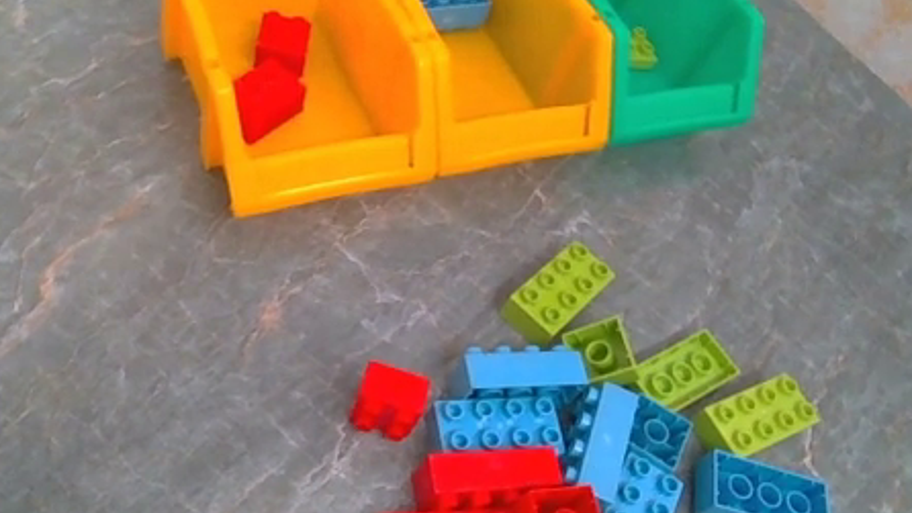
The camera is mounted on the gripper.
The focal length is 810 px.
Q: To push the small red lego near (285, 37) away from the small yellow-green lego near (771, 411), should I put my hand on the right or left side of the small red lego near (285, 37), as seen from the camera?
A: Right
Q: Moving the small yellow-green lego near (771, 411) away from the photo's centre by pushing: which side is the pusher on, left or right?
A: Left
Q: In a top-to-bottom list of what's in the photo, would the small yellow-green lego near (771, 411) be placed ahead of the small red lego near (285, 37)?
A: No
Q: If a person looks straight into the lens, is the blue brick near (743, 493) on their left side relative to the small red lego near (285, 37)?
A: Yes
